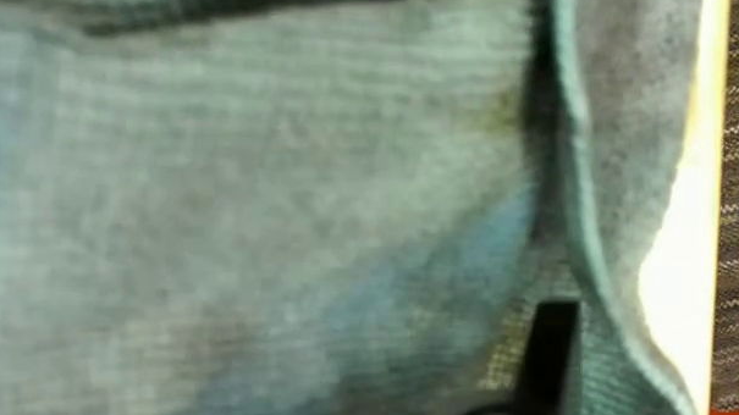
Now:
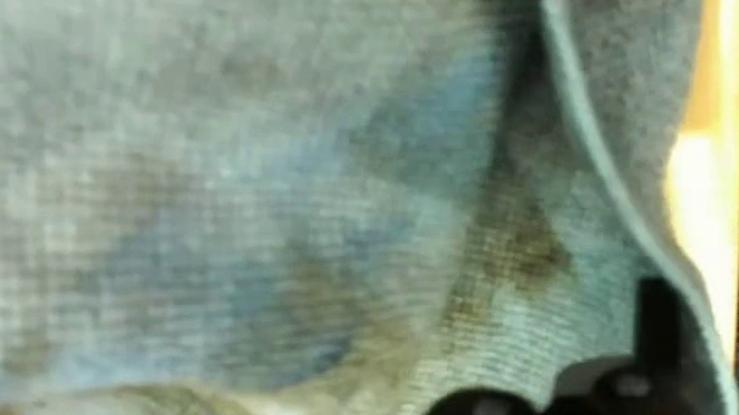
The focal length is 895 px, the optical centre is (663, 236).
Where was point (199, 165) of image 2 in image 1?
[267, 314]
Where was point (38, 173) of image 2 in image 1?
[120, 339]
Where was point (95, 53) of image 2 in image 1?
[209, 227]
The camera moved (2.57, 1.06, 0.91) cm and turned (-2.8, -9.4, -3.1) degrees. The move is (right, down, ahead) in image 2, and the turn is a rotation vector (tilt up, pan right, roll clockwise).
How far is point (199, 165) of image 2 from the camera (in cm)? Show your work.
In image 1: (267, 314)
Lens distortion: small
Without the rotation = (267, 314) rotated by (2.8, 9.4, 3.1) degrees = (431, 250)
Shift in x = 431 - 199 = 232 px
Pixels from centre = 431 - 663 = -232 px
Depth = (focal length · move right - pixels from centre · move ahead) / shift = (895 · 2.57 - (-232) · 0.91) / 232 = (2300.15 - (-211.12)) / 232 = 2511.27 / 232 = 10.8 cm
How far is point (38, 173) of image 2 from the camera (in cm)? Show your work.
In image 1: (120, 339)
Lens distortion: small
Without the rotation = (120, 339) rotated by (2.8, 9.4, 3.1) degrees = (303, 265)
Shift in x = 303 - 38 = 265 px
Pixels from centre = 303 - 663 = -360 px
Depth = (focal length · move right - pixels from centre · move ahead) / shift = (895 · 2.57 - (-360) · 0.91) / 265 = (2300.15 - (-327.6)) / 265 = 2627.75 / 265 = 9.9 cm
